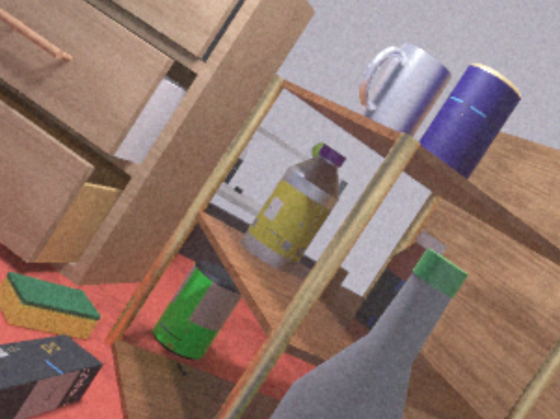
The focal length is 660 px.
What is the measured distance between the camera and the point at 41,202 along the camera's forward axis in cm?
82.5

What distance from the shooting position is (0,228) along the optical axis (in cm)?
83.9

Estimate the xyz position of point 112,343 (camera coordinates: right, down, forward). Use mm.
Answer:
(-184, 152, 782)

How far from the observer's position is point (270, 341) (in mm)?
479

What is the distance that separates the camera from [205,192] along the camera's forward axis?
2.493 ft

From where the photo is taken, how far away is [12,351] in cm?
57.4

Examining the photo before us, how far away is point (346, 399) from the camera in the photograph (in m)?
0.37

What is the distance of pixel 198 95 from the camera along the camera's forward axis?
2.830 ft

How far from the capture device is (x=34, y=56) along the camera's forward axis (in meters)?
0.87

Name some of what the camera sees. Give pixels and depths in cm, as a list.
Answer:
- can (471,118): 64.7 cm
